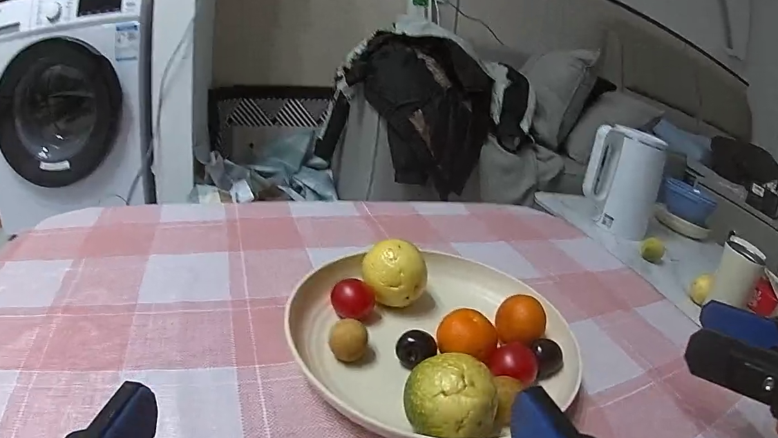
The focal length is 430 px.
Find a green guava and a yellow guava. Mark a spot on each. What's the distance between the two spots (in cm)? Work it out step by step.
Green guava: pixel (450, 395), depth ~ 18.3 cm
Yellow guava: pixel (394, 272), depth ~ 29.0 cm
Gap across the image ~ 5.5 cm
Depth gap = 29.0 - 18.3 = 10.7 cm
Total distance = sqrt(gap across the image**2 + depth gap**2) = sqrt(5.5**2 + 10.7**2) = 12.0 cm
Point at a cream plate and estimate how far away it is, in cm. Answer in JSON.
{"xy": [338, 376], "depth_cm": 24.6}
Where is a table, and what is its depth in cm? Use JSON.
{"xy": [179, 314], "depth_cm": 28.9}
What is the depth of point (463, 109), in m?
1.03
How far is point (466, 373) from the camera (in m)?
0.19
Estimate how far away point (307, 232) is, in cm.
42.4
